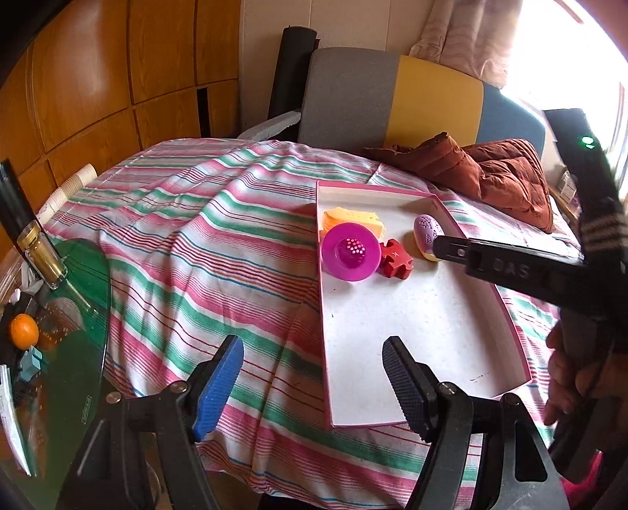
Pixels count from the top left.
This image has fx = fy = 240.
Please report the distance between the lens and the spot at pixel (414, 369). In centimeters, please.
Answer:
About 8.3 centimeters.
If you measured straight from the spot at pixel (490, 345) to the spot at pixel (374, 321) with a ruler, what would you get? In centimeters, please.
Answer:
About 13.2 centimeters apart.
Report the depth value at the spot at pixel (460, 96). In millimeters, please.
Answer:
Depth: 628 millimeters.
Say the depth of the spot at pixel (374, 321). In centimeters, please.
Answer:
Close to 20.7 centimeters.
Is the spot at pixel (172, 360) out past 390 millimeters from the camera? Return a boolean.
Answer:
false
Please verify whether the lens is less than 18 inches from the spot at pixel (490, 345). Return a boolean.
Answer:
true
